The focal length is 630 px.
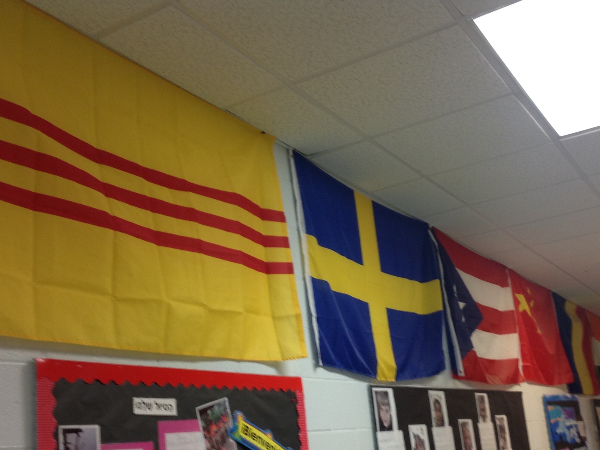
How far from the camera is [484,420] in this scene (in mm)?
4175

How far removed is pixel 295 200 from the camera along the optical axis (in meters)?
2.88

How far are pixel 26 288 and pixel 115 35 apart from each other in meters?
0.90

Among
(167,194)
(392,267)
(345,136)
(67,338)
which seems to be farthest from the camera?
(392,267)

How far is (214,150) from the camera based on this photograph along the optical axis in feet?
8.10

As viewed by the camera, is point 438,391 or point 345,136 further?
point 438,391

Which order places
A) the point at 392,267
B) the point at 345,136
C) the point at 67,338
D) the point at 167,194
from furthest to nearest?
the point at 392,267 > the point at 345,136 > the point at 167,194 > the point at 67,338

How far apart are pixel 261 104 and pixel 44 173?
101cm

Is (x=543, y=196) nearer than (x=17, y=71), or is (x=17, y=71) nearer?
(x=17, y=71)

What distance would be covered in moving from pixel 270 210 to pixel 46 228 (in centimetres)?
109

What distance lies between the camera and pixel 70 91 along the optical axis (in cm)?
194

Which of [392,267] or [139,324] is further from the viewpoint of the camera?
[392,267]

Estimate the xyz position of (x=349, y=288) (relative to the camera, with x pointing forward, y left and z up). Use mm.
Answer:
(3065, -242, -308)

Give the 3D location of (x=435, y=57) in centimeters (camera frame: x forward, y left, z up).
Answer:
(225, -49, 60)

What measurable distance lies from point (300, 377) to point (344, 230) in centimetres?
90

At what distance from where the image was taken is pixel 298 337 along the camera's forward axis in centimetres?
251

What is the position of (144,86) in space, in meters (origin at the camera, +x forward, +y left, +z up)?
(2.23, 0.55, 0.49)

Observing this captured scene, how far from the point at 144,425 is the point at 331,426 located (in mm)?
1091

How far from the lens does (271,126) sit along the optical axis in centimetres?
273

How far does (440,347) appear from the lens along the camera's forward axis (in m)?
3.79

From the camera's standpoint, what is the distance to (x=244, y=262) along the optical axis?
2.40 meters

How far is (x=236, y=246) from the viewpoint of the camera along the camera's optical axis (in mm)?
2385

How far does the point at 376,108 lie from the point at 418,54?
40 centimetres
